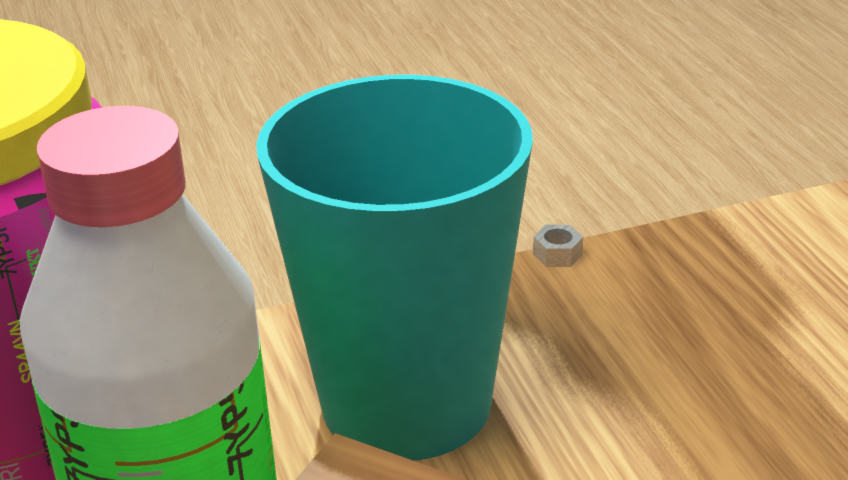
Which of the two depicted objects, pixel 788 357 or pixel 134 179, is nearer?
pixel 134 179

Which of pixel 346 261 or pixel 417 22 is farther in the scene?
pixel 417 22

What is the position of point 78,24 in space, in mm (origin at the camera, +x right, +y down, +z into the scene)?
(-595, -371, 2310)

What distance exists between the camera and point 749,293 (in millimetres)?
481

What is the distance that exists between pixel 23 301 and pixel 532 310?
193 millimetres

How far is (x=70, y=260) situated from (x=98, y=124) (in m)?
0.030

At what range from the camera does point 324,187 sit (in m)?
0.417

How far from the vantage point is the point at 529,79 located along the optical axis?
209.1 centimetres

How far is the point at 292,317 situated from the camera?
1.562ft

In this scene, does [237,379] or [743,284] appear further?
[743,284]

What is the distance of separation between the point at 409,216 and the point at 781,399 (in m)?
0.156

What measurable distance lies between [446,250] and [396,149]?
0.070 m

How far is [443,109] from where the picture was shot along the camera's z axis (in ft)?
1.352

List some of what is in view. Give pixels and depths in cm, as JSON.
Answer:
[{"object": "cup", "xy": [403, 267], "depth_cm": 36.1}, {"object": "bottle", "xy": [140, 315], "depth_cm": 29.0}]

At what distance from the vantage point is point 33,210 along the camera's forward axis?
335mm

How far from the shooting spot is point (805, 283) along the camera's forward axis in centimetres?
48.5

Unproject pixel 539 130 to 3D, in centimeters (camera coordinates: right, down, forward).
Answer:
(16.8, -16.0, 195.5)

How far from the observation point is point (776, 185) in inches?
71.31
